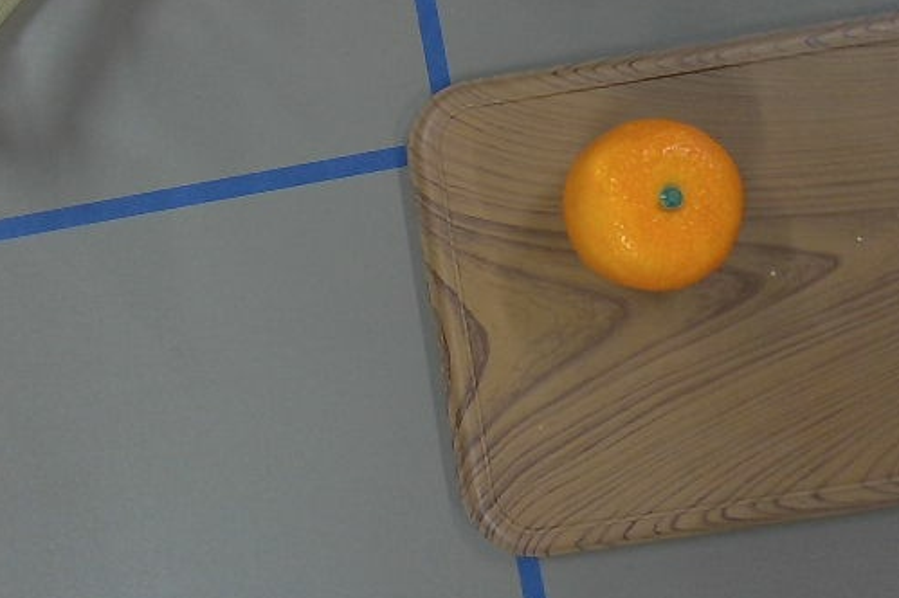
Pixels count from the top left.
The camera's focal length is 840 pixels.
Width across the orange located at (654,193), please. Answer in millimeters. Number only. 70
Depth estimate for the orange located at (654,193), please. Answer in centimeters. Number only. 33.0
